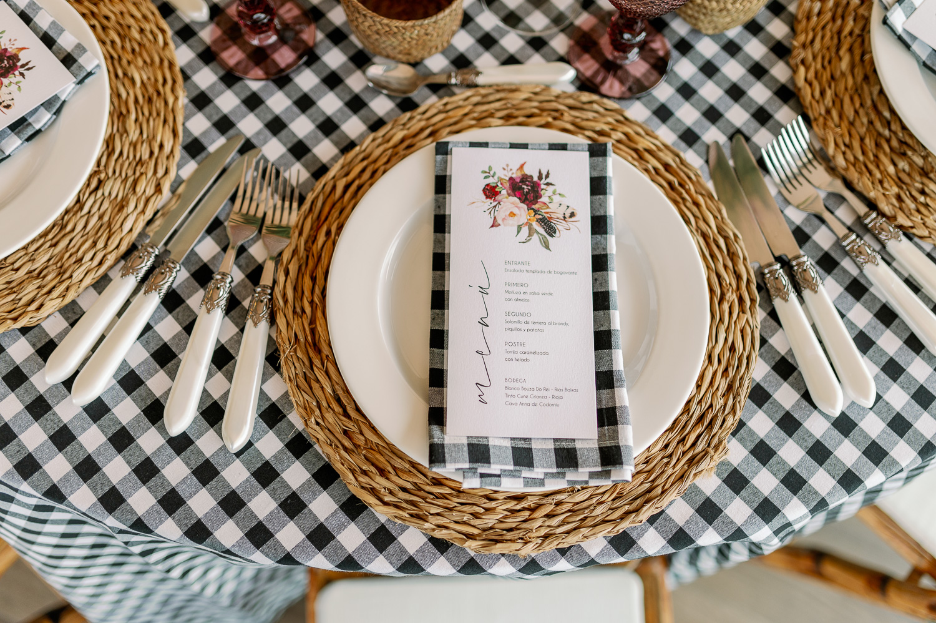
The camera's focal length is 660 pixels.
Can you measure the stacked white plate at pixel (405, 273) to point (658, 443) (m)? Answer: That's roughly 0.227 m.
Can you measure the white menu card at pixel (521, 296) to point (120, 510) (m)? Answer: That's roughly 0.340 m.
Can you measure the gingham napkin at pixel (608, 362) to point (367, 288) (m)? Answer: That's roughly 0.185 m.
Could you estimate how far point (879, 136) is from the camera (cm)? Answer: I'd estimate 54.4 cm.
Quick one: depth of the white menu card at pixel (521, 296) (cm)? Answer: 48.4 cm, roughly.
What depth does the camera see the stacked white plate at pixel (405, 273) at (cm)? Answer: Close to 50.8 cm.
